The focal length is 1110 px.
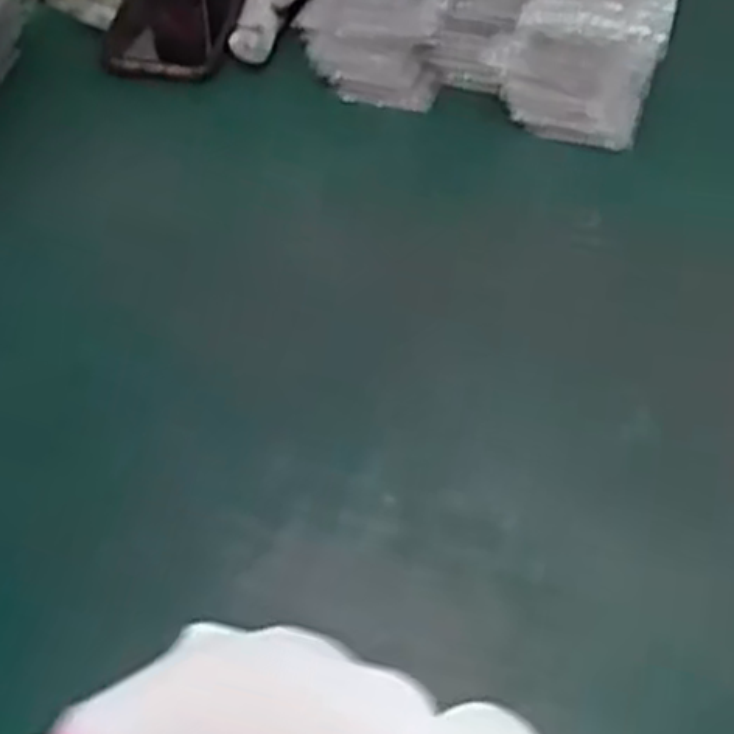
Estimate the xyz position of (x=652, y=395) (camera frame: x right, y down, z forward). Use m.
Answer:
(0.148, 0.015, 0.569)

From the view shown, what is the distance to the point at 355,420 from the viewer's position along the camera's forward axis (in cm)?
55.8

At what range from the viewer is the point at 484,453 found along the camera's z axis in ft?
1.790

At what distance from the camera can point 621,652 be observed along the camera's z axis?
1.629ft

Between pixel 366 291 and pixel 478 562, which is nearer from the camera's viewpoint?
pixel 478 562

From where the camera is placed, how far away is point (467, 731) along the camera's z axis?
227 millimetres

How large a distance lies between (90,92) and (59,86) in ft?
0.071

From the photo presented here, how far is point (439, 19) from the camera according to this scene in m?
0.682

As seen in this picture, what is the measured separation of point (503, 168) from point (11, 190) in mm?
292

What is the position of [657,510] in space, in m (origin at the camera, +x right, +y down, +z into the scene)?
(0.141, 0.070, 0.536)

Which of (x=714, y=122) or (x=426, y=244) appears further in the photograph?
(x=714, y=122)

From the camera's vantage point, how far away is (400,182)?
0.679 metres

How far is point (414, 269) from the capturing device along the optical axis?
62.2 centimetres

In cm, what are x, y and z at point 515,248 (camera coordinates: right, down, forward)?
(8.5, -6.8, 63.0)

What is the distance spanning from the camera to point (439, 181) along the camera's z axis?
680 mm

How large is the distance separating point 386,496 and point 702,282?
229 mm

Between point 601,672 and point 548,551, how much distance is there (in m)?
0.059

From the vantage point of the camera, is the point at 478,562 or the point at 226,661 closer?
the point at 226,661

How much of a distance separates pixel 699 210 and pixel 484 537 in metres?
0.265

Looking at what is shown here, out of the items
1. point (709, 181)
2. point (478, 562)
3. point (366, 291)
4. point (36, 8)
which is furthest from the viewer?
point (36, 8)

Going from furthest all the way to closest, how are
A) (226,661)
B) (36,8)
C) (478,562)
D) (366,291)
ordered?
(36,8) > (366,291) > (478,562) > (226,661)

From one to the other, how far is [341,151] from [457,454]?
247mm

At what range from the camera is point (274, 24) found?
78.1 cm
